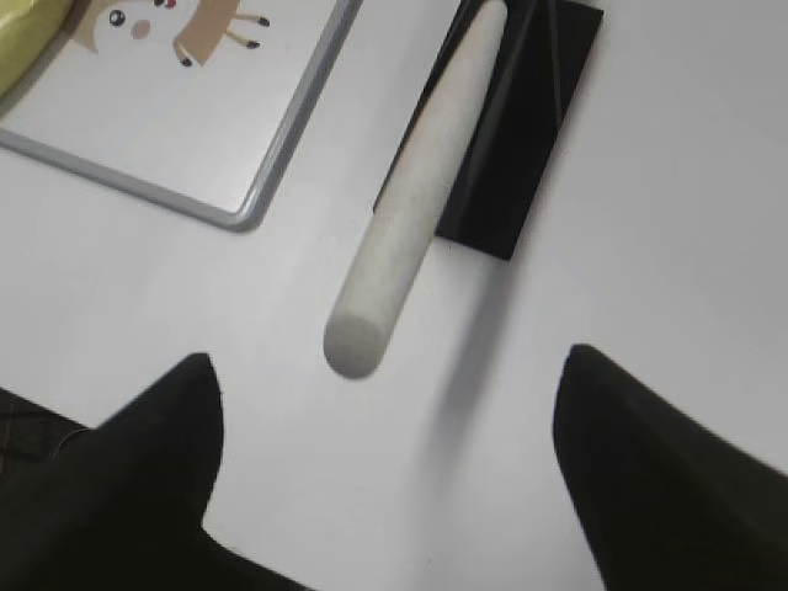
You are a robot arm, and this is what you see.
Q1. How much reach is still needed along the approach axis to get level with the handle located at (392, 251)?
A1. About 2.0 inches.

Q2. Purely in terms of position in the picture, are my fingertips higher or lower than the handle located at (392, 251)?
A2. Lower.

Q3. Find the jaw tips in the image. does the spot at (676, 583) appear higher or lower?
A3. Lower.

